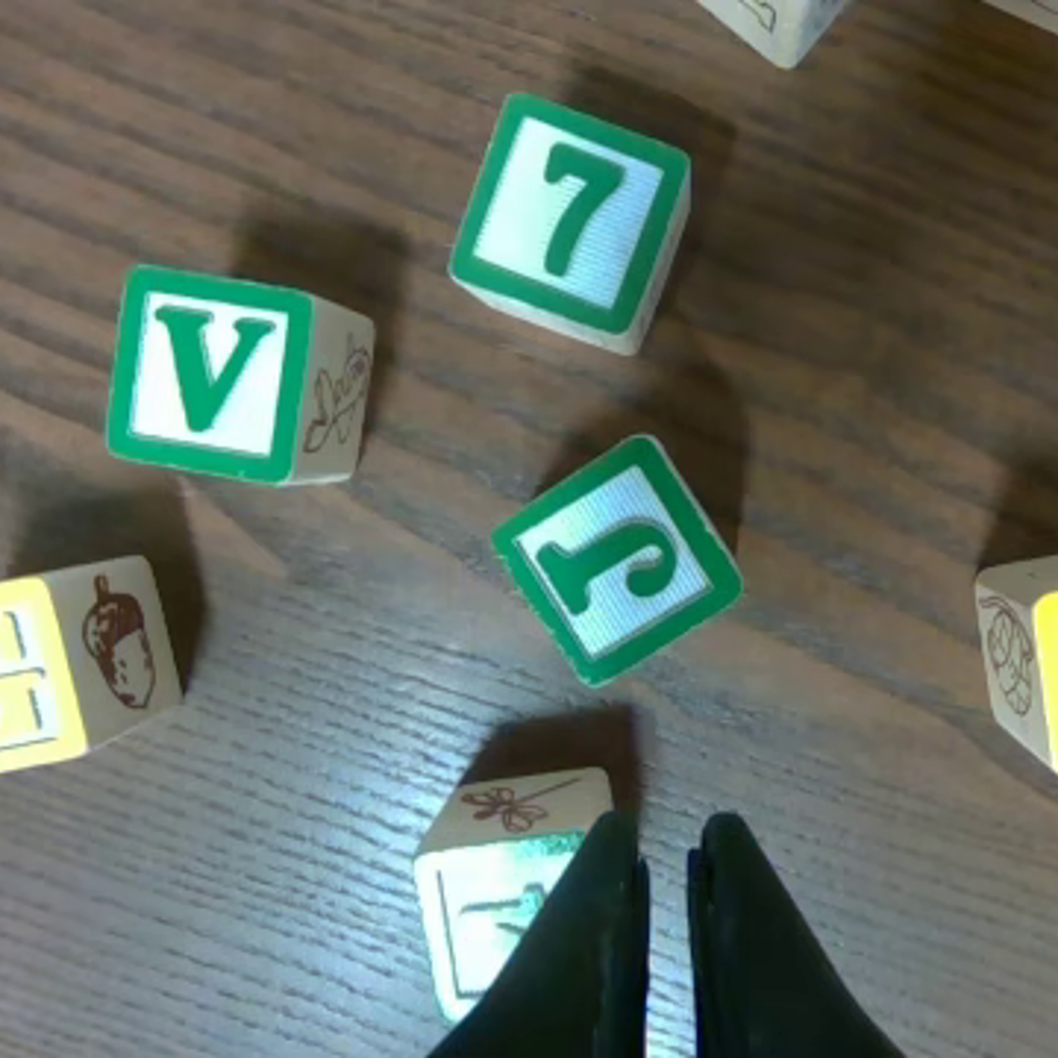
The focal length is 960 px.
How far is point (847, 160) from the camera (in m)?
0.17
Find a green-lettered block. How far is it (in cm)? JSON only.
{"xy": [618, 559], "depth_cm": 14.8}
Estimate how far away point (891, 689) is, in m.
0.18
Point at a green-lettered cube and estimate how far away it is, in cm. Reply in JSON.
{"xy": [568, 245], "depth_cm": 14.5}
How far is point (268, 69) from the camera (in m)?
0.17
